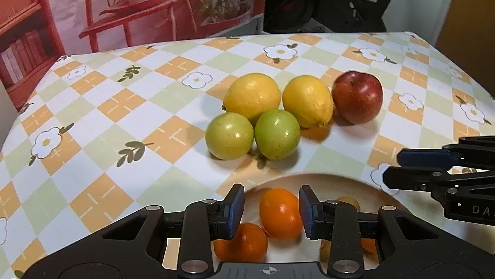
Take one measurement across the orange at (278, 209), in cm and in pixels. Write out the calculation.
Physical span ≈ 3.9 cm
Endpoints: (275, 188), (284, 239)
Span in the image = √((284 − 275)² + (239 − 188)²) = 52 px
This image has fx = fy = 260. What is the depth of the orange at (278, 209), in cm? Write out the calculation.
Distance = focal length × physical span / span in the image = 260 × 3.9 / 52 = 19.5 cm
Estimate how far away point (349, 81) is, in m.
0.282
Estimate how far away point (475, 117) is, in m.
0.338
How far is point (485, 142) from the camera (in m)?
0.173
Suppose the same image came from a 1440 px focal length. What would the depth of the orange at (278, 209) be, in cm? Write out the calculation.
Distance = focal length × physical span / span in the image = 1440 × 3.9 / 52 = 108.0 cm
